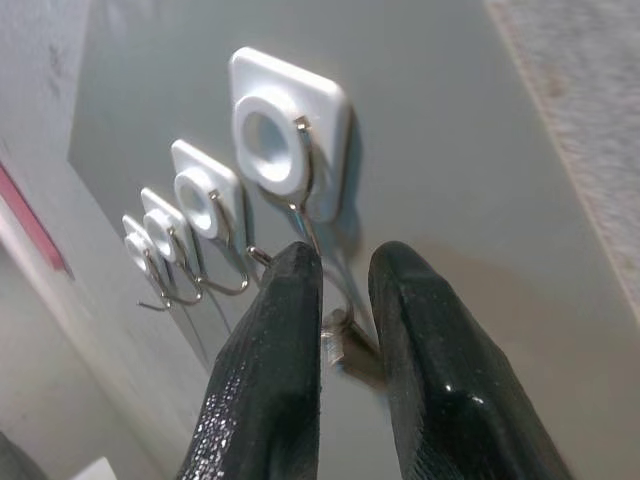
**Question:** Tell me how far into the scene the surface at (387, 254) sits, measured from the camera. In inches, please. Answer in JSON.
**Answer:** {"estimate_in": 3.7}

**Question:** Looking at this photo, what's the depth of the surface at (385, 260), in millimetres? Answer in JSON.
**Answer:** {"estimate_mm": 94}

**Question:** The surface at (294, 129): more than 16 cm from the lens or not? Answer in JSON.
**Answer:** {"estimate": false}

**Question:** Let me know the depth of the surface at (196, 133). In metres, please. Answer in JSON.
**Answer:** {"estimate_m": 0.147}

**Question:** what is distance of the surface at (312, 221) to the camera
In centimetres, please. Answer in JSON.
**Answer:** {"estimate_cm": 11.9}

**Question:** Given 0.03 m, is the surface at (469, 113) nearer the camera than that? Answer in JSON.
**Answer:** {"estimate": false}

